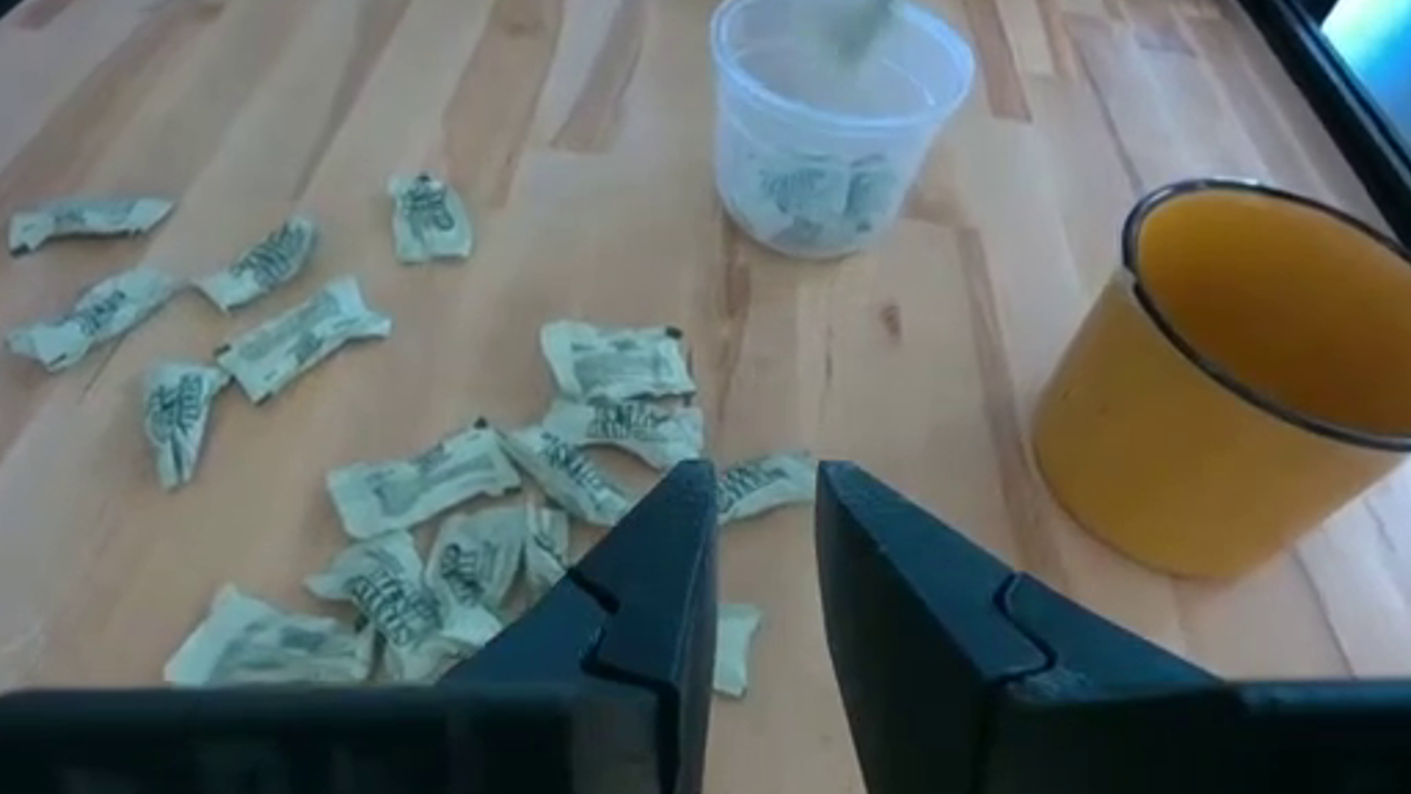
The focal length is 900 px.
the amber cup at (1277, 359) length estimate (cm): 13.2
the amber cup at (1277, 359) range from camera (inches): 12.9
